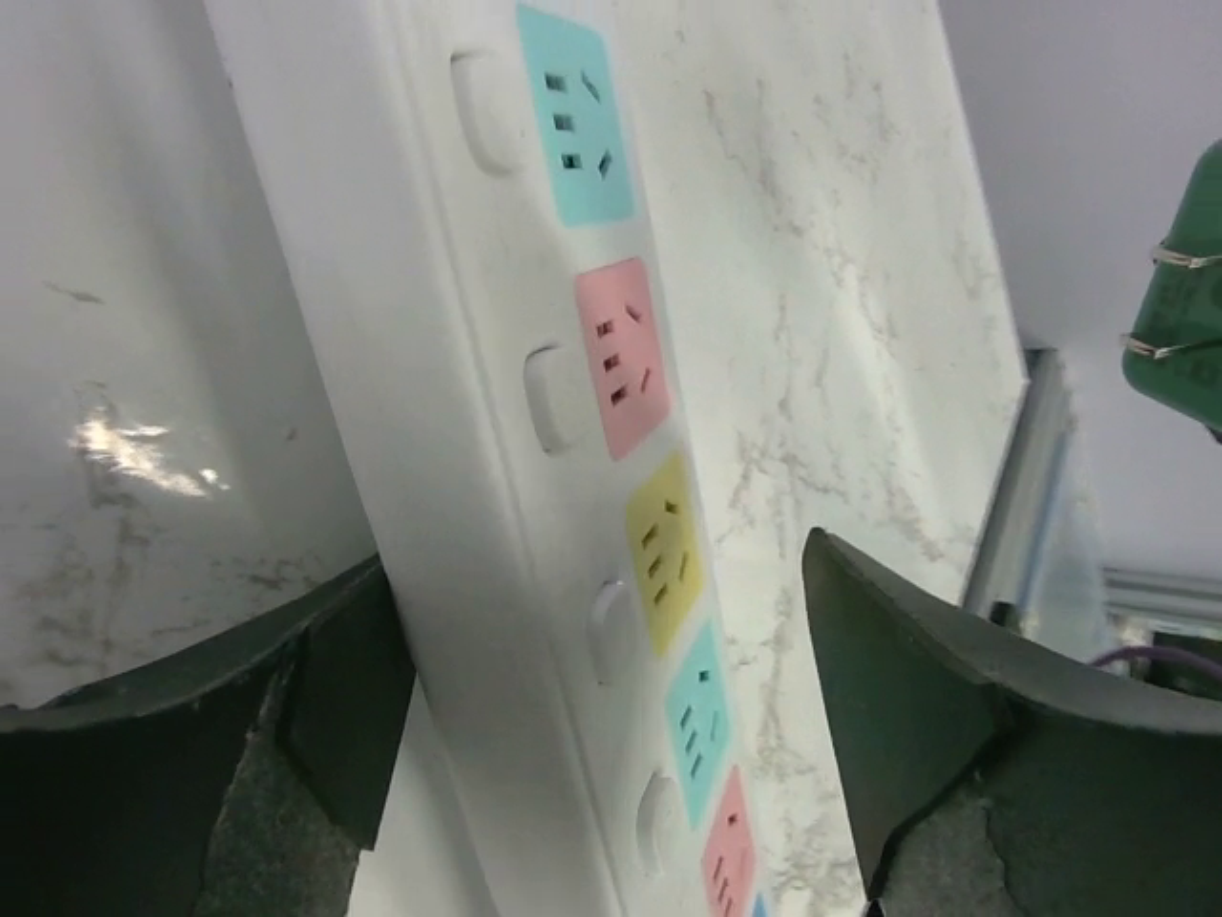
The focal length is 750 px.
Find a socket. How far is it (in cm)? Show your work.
Position in the image: (613, 295)
Opposite edges: (607, 266), (643, 440)
Span in pixels = √((643 − 607)² + (440 − 266)²) = 178 px
Physical span ≈ 3.2 cm
Depth = focal length × physical span / span in pixels = 750 × 3.2 / 178 = 13.5 cm
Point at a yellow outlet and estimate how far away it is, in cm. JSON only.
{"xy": [663, 543], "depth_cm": 14.4}
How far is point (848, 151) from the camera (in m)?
0.290
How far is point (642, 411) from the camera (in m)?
0.140
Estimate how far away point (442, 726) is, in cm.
12.7
